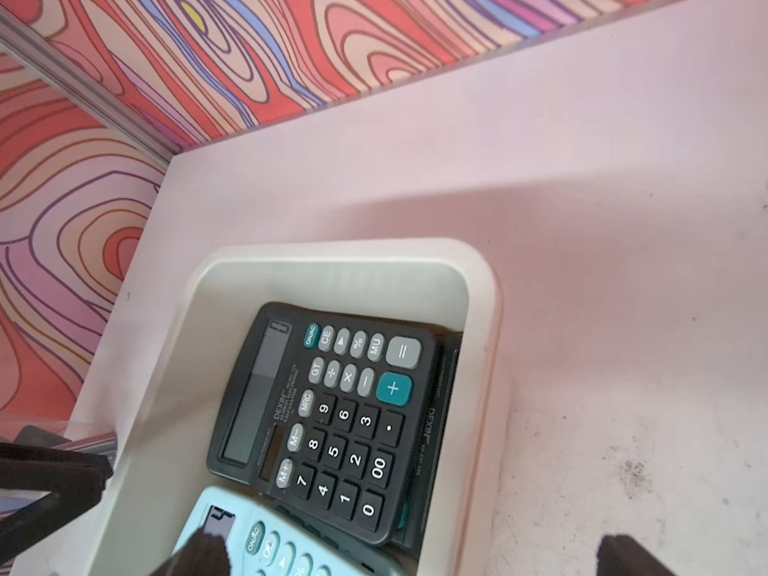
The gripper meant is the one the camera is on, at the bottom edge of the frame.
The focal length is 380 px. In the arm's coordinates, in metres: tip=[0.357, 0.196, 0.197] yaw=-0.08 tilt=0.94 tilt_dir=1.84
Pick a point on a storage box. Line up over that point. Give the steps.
Storage box: at (342, 252)
Spot straight below the gripper: (543, 531)
Error right in the image ≈ -0.068 m
Error up in the image ≈ 0.131 m
Image right, in the arm's axes = (cos(yaw), sin(yaw)) = (cos(-0.08), sin(-0.08)) = (0.997, -0.080)
Image up, in the arm's axes = (-sin(yaw), cos(yaw)) = (0.080, 0.997)
Move = error right · image right + error up · image up = -0.068 · (0.997, -0.080) + 0.131 · (0.080, 0.997) = (-0.057, 0.136) m
Goal = tip + move = (0.357, 0.196) + (-0.057, 0.136) = (0.300, 0.332) m
Length of the move = √((-0.057)² + 0.136²) = 0.147 m
Lined up already (within 0.02 m)? 0.147 ≥ 0.02, so no
